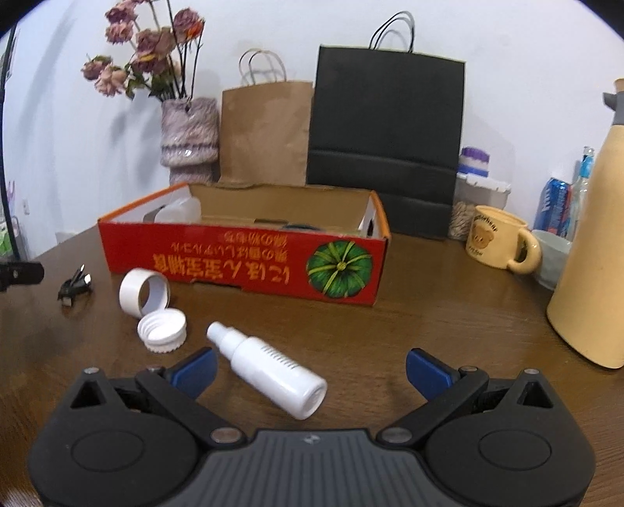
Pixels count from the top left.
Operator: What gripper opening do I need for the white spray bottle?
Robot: About 2.8 cm, judging by the image.
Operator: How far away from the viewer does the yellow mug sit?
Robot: About 37.1 cm.
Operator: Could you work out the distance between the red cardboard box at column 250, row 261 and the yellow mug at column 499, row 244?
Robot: ~35.7 cm
